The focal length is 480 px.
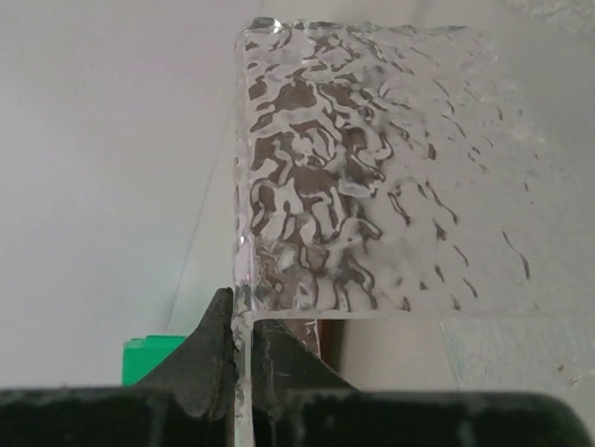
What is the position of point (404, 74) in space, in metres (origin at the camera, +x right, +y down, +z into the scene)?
(0.030, -0.043, 0.145)

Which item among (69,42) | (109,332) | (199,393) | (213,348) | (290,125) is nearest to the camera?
(199,393)

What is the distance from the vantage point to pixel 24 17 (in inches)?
17.23

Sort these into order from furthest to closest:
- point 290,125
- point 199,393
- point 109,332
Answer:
point 109,332, point 290,125, point 199,393

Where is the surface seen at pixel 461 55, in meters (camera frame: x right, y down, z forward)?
(0.049, -0.051, 0.154)

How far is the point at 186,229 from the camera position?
2.100ft

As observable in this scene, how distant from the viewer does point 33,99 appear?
1.573 feet

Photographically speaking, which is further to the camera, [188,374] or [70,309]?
[70,309]

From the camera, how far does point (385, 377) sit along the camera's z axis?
0.29m

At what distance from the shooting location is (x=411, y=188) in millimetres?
123

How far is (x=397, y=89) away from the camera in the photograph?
0.466 feet

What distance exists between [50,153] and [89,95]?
0.08 meters

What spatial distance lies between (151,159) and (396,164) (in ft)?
1.60

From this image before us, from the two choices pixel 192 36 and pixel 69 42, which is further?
pixel 192 36

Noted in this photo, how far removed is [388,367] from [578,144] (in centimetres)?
15.4

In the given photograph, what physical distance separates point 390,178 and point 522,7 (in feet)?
0.52

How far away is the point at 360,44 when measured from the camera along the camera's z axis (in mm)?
150

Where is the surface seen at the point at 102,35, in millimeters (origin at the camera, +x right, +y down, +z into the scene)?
(-195, -188, 471)

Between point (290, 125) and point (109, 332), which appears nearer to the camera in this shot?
point (290, 125)

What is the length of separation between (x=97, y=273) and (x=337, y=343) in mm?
425

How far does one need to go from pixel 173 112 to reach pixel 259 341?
19.22 inches

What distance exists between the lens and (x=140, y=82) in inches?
20.10

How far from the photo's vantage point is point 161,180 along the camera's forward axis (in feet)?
1.92
